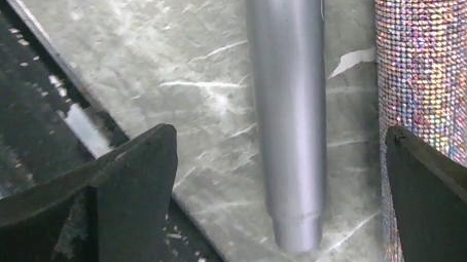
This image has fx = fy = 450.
gap between jaw tips and the silver handheld microphone @ (284,28)? A rough figure will do. Write numbers in words.

forty-eight millimetres

